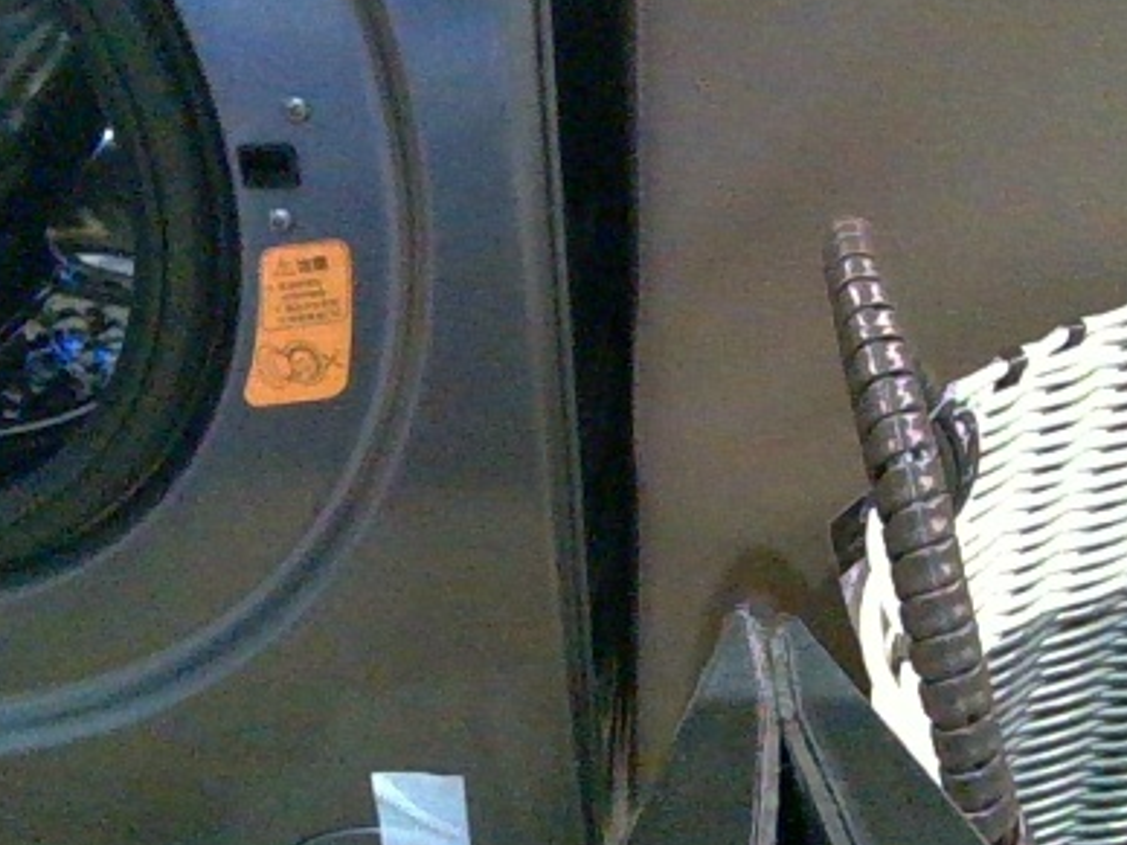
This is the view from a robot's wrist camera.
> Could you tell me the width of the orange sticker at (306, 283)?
3.1 centimetres
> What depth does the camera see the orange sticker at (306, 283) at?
38.8 centimetres
